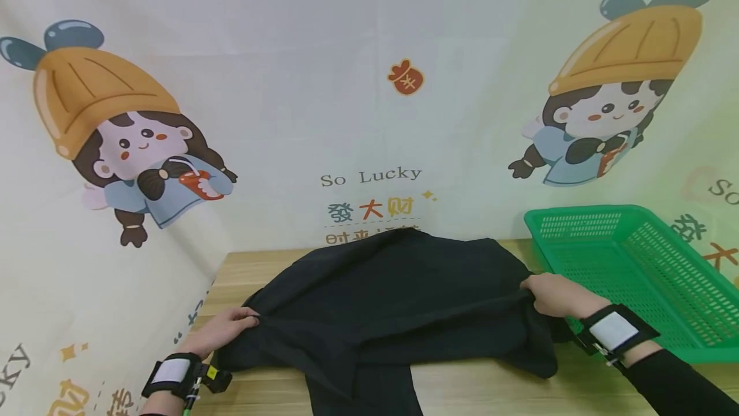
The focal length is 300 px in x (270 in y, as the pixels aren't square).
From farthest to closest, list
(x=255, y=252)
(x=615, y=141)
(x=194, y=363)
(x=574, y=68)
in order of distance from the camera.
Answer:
1. (x=255, y=252)
2. (x=615, y=141)
3. (x=574, y=68)
4. (x=194, y=363)

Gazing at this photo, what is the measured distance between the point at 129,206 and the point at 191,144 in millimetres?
160

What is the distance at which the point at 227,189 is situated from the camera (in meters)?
0.643

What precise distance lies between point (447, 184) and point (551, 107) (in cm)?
24.4

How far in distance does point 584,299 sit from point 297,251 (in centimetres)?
62.6

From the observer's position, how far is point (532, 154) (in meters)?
0.595

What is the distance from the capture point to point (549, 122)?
21.56 inches

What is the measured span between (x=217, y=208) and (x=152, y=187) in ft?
0.442

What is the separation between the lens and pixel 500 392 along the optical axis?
0.486 meters

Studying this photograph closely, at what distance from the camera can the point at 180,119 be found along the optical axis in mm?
531

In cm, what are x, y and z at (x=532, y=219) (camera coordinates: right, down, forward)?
(32.6, 2.9, 63.4)

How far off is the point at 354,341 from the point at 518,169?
19.27 inches

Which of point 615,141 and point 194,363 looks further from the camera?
point 615,141

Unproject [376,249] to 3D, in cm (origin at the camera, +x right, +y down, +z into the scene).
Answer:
(-0.4, 11.3, 70.2)

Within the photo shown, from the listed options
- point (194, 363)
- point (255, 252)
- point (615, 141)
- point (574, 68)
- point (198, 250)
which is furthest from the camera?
point (255, 252)

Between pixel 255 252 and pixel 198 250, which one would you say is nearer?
pixel 198 250

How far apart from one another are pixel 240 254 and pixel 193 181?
0.815 ft

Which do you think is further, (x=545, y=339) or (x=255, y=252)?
(x=255, y=252)

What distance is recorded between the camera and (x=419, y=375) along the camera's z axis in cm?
50.1

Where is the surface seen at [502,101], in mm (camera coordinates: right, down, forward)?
(223, -211, 535)

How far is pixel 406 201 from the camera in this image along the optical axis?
2.298 feet

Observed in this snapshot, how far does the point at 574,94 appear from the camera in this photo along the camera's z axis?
0.511 meters

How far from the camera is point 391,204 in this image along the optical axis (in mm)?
705
